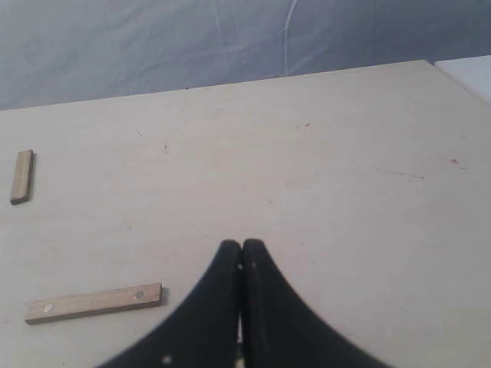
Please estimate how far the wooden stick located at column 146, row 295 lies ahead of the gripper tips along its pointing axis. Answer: 16.6 cm from the fingertips.
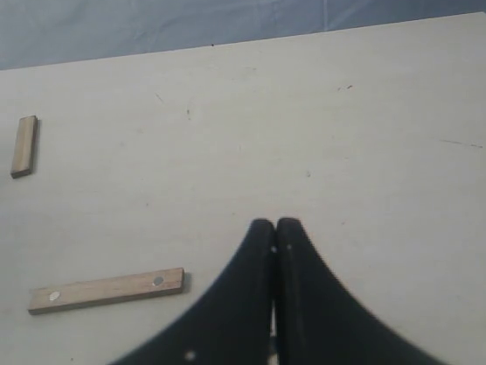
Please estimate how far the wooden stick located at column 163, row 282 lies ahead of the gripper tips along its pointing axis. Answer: 16.5 cm from the fingertips.
